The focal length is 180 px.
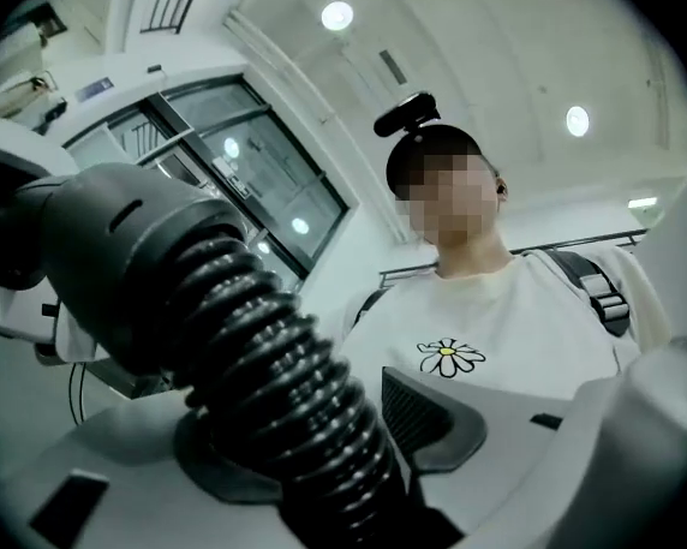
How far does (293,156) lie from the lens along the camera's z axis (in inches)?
126.29

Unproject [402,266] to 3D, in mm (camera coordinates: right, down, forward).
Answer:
(1279, -185, 3837)

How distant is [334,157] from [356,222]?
1.432 metres

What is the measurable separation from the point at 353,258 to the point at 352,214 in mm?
1020

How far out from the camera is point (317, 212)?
11.663ft

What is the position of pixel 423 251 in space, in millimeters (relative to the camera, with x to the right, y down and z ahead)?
(1715, -496, 3756)

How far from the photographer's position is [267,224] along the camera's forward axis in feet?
7.965

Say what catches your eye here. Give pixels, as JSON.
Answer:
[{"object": "ribbed hose", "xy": [273, 362]}]

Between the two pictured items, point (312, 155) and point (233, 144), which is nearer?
point (233, 144)

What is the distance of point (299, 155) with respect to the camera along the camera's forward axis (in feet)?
10.910

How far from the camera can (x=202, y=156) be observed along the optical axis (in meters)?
1.748

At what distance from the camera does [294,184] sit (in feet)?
10.396

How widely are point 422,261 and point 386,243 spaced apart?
114.2 centimetres

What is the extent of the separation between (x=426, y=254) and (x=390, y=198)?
1431 mm

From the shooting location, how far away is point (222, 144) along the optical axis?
2.142 m

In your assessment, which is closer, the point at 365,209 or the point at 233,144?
the point at 233,144

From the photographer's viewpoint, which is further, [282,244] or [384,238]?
[384,238]

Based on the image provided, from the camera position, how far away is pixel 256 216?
2.314 metres
